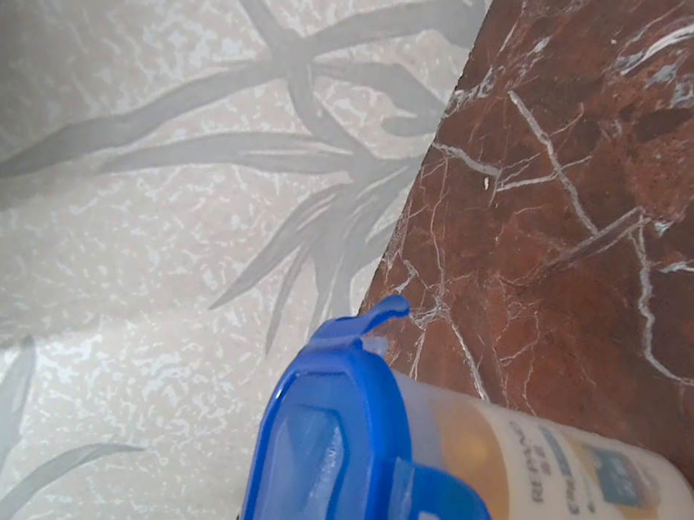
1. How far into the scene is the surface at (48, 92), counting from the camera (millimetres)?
The surface at (48, 92) sits about 403 millimetres away.
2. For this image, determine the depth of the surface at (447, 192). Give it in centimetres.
The surface at (447, 192) sits about 38.3 centimetres away.
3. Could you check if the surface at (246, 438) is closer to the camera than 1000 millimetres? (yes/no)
Yes
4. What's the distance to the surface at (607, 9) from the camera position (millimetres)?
289 millimetres from the camera.
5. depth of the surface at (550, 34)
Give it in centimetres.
Estimated at 32.9 centimetres.
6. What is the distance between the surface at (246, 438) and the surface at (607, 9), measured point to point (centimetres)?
Somewhere around 48.9 centimetres.
